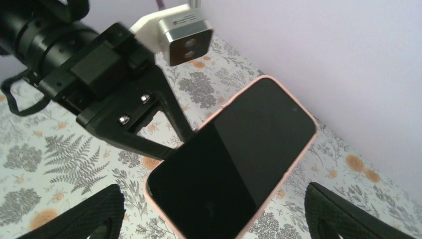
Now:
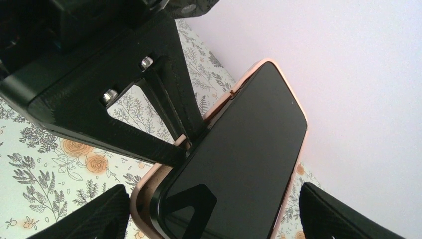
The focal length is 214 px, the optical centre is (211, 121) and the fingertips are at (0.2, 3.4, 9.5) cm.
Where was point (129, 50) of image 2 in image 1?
[133, 93]
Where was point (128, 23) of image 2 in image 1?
[131, 79]
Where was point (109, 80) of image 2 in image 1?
[121, 111]
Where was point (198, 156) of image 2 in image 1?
[185, 153]
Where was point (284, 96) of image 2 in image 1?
[284, 105]
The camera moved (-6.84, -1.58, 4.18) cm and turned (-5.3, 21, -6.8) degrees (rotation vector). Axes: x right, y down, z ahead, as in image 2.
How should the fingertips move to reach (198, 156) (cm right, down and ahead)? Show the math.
Same point in image 1: (185, 153)
Lens distortion: small
Corrected for the turn = (185, 153) rotated by (5.3, -21, 6.8) degrees = (95, 127)
Parallax in x = 95 − 198 = -103 px
Pixels from centre = 95 − 211 = -116 px
Depth = (focal length × move right − pixels from centre × move ahead) ÷ parallax = (214 × (-6.84) − (-116) × 4.18) ÷ (-103) = (-1463.76 − (-484.88)) ÷ (-103) = -978.88 ÷ (-103) = 9.5 cm
Right of the camera = (x − centre x) × depth ÷ focal length = (198 − 211) × 9.5 ÷ 214 = -0.6 cm
Down from the camera = (y − centre y) × depth ÷ focal length = (156 − 121) × 9.5 ÷ 214 = 1.6 cm
From the fingertips = (right, down, depth) − fingertips = (-0.6, 1.6, 9.5) − (0.2, 3.4, 9.5) = (-0.8, -1.8, 0.0) cm
Between the fingers? maybe
